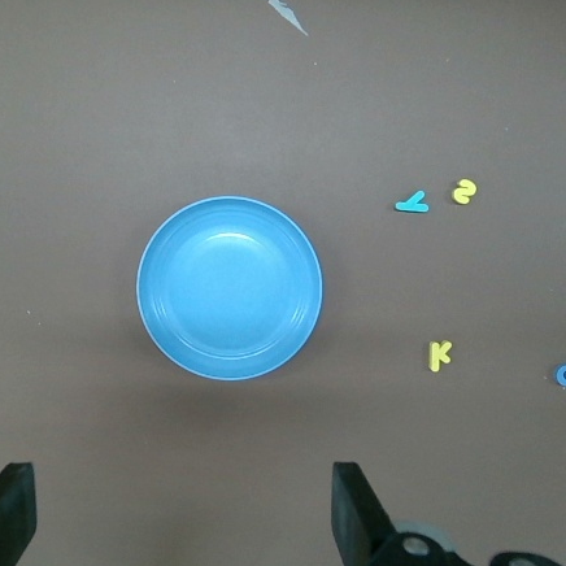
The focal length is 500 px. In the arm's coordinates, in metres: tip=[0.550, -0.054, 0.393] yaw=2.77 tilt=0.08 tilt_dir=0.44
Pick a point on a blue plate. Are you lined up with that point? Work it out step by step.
Blue plate: pixel (229, 271)
Spot straight below the gripper: (228, 287)
Offset right in the image ≈ 0.001 m
Offset up in the image ≈ 0.017 m
Image right, in the arm's axes = (cos(yaw), sin(yaw)) = (cos(2.77), sin(2.77)) = (-0.932, 0.363)
Image up, in the arm's axes = (-sin(yaw), cos(yaw)) = (-0.363, -0.932)
Move = offset right × image right + offset up × image up = 0.001 × (-0.932, 0.363) + 0.017 × (-0.363, -0.932) = (-0.007, -0.015) m
New position = tip + move = (0.550, -0.054) + (-0.007, -0.015) = (0.543, -0.069) m
Distance to move = √((-0.007)² + (-0.015)²) = 0.017 m
Lined up (within 0.02 m)? 0.017 < 0.02, so yes
